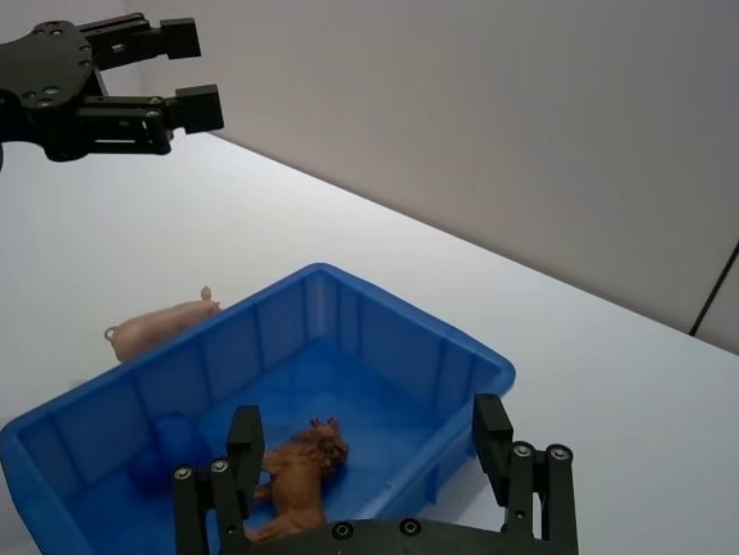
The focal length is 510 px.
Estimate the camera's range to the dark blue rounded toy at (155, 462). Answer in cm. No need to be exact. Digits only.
30
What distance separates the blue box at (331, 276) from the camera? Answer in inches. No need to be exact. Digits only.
16
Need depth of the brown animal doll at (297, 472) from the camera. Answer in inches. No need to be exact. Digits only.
11
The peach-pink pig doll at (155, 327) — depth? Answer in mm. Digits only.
371
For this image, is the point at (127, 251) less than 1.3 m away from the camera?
Yes.
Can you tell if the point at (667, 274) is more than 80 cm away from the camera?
No.
